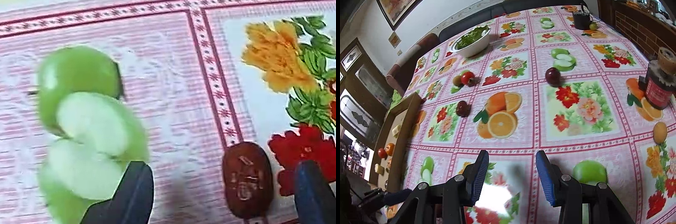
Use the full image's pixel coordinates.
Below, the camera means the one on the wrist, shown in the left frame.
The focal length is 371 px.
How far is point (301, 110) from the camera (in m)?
0.175
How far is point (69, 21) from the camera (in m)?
0.173
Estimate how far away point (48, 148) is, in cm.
14.3
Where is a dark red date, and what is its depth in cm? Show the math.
Pixel: (248, 181)
Edge pixels: (223, 182), (272, 177)
Apparent size = sqrt((272 - 223)^2 + (182 - 177)^2) = 49 px
Actual size ≈ 1.9 cm
Distance = focal length * actual size / apparent size = 371 * 1.9 / 49 = 14.4 cm
